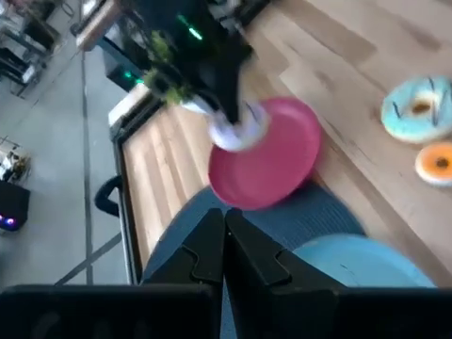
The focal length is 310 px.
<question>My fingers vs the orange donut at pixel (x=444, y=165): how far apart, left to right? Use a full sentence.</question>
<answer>The arm's lateral step to align the jaws with the orange donut at pixel (x=444, y=165) is 25.9 centimetres to the right.</answer>
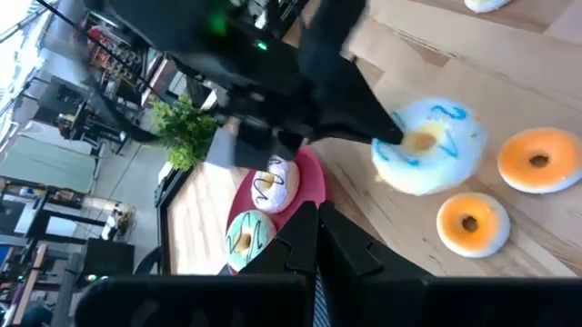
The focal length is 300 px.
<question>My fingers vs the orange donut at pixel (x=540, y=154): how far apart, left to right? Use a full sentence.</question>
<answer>The arm's lateral step to align the jaws with the orange donut at pixel (x=540, y=154) is 16.7 centimetres to the right.</answer>
